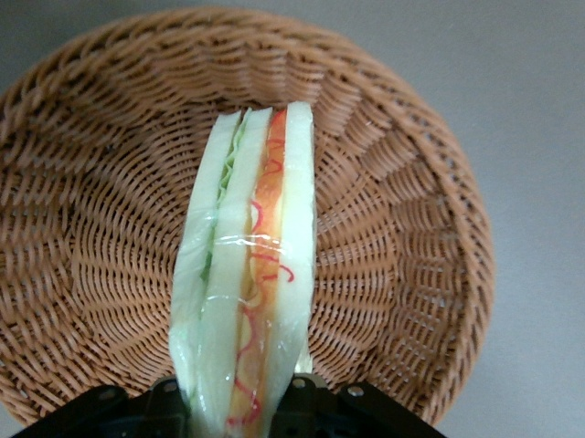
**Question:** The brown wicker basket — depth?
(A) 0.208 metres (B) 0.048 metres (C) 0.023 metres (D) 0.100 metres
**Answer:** (A)

